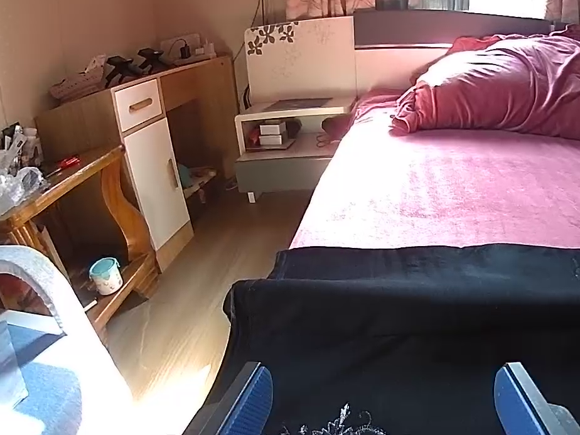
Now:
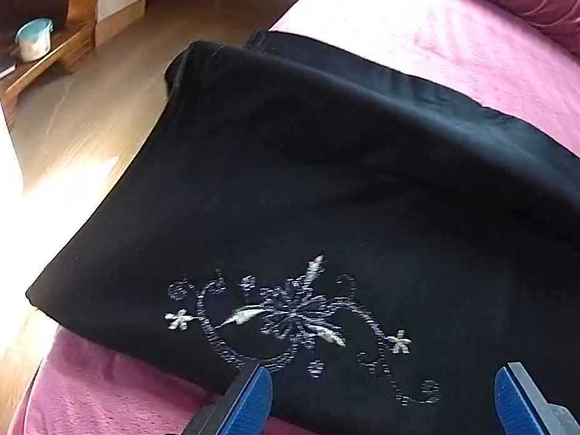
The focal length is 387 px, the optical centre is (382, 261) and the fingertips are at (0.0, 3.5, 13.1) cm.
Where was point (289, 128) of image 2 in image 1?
[313, 327]
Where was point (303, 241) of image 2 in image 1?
[337, 396]
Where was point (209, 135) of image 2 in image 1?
[263, 345]
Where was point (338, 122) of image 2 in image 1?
[344, 312]
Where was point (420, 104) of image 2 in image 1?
[407, 272]
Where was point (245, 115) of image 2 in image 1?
[282, 327]
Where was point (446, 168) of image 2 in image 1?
[428, 316]
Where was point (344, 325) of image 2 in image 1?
out of view
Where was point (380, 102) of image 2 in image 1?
[373, 288]
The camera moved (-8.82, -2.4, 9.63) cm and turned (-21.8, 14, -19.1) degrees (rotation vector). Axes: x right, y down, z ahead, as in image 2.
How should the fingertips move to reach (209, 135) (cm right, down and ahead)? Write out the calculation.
In image 1: (263, 345)
Lens distortion: too large to triangulate
Estimated depth ≈ 23.2 cm
Right of the camera ≈ -11.6 cm
Down from the camera ≈ -8.4 cm
Offset = (right, down, depth) − fingertips = (-11.6, -8.4, 23.2) − (0.0, 3.5, 13.1) = (-11.6, -11.9, 10.1) cm
Between the fingers? no
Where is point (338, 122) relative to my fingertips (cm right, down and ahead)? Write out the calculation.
In image 1: (344, 312)
Lens distortion: small
Without the rotation = (344, 312) rotated by (21.8, -14, 19.1) degrees = (252, 129)
Parallax in x = 252 − 338 = -86 px
Pixels from centre = 252 − 382 = -130 px
Depth = (focal length × move right − pixels from centre × move ahead) ÷ parallax = (387 × (-8.82) − (-130) × 9.63) ÷ (-86) = (-3413.34 − (-1251.9)) ÷ (-86) = -2161.44 ÷ (-86) = 25.1 cm
Right of the camera ≈ -3.0 cm
Down from the camera ≈ -9.5 cm
Offset = (right, down, depth) − fingertips = (-3.0, -9.5, 25.1) − (0.0, 3.5, 13.1) = (-3.0, -13.0, 12.0) cm
Between the fingers? no
